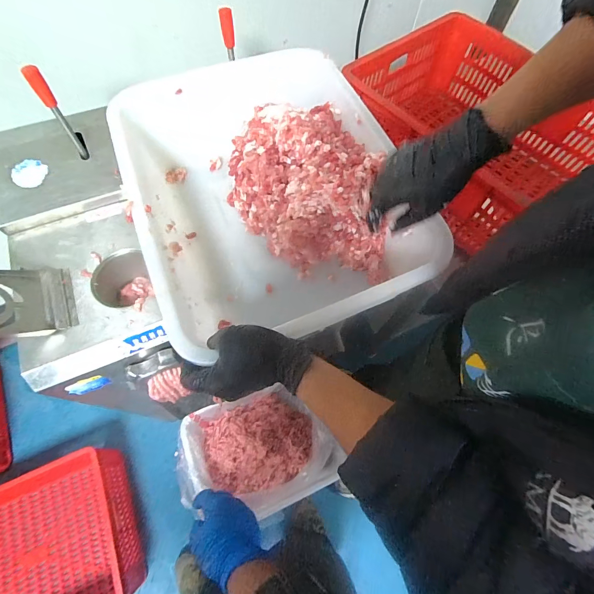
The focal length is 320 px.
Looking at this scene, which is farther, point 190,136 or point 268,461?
point 268,461

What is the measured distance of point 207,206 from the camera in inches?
22.92

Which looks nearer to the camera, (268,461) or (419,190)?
(419,190)

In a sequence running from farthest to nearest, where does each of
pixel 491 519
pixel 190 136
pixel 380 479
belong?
pixel 190 136 > pixel 380 479 > pixel 491 519

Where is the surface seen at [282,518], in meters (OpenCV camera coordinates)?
(-0.043, 0.646, 0.943)

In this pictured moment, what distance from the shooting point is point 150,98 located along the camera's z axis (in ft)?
1.61

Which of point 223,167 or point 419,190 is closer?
point 419,190

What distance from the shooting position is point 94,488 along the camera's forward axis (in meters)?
1.00

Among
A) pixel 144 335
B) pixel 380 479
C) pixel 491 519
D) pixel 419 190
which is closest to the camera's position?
pixel 491 519

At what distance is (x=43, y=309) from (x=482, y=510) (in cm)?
60.6

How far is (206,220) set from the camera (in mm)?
569

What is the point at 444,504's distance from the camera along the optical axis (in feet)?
0.73

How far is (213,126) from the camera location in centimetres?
57.4

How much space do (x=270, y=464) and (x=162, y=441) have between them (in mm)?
403

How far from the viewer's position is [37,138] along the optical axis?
0.58 meters

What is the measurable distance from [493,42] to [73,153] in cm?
91.7

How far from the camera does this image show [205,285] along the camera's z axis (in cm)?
49.3

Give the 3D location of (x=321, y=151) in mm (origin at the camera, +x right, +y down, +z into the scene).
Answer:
(36, -214, 477)

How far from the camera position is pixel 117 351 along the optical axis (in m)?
0.50

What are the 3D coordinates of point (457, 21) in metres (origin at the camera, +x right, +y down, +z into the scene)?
(0.361, -0.618, 0.728)

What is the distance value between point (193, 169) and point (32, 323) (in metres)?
0.36

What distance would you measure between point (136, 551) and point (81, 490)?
252 mm

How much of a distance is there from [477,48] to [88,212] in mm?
927
